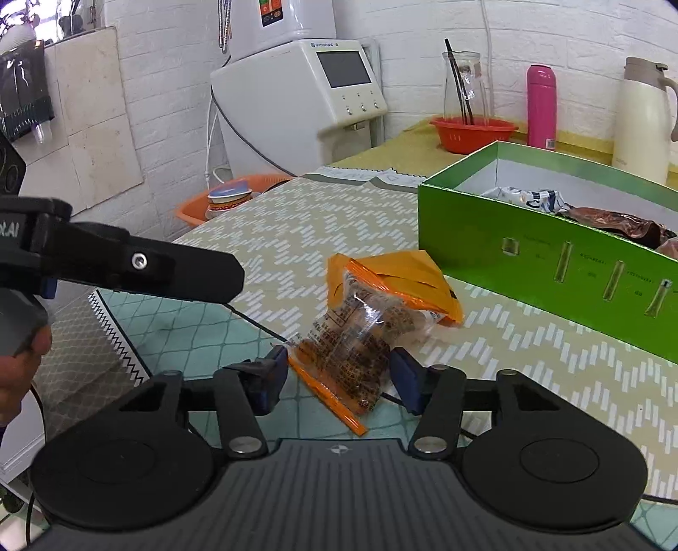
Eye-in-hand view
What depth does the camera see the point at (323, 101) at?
59.8 centimetres
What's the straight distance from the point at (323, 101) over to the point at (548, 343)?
62.0 centimetres
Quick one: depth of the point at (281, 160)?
77.3 centimetres
